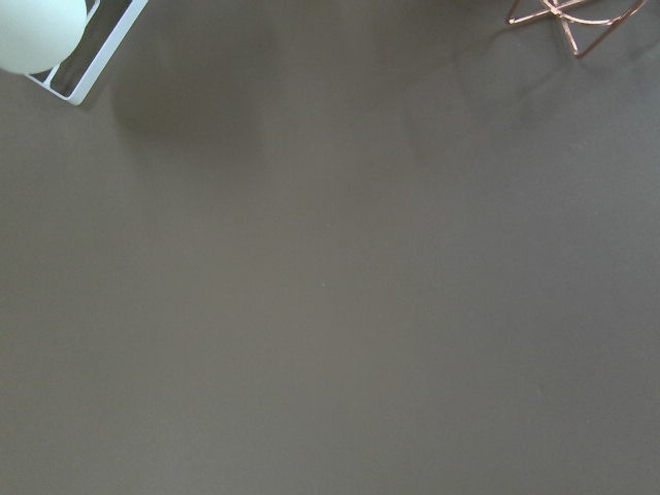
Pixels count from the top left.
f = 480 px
Measured from the camera, the surface at (x=149, y=94) is 15.9 inches away.
The surface at (x=606, y=406) lies at roughly 14.5 inches from the camera.
Along the camera's viewing axis, the surface at (x=483, y=371) is 14.7 inches out.
In this image, the depth of the surface at (x=454, y=338) is roughly 14.8 inches.
A straight line from the surface at (x=149, y=94) to the surface at (x=541, y=276) would be 14.0 inches long.
Looking through the camera, the surface at (x=75, y=472) is about 14.8 inches away.
The distance from the camera to the surface at (x=541, y=276) is 14.9 inches.
